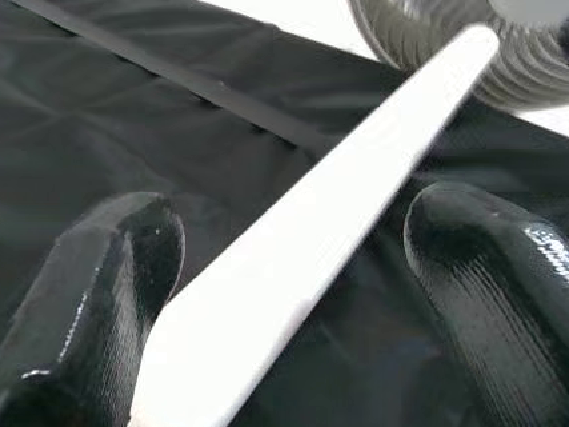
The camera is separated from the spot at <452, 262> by 9 cm.
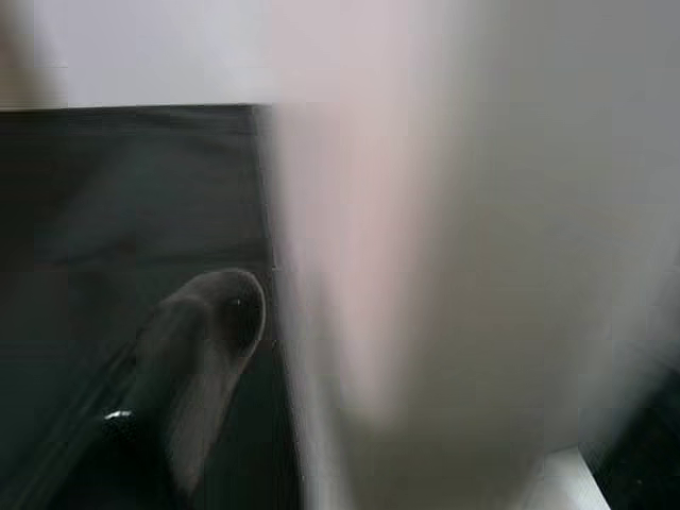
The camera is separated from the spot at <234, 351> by 8 cm.
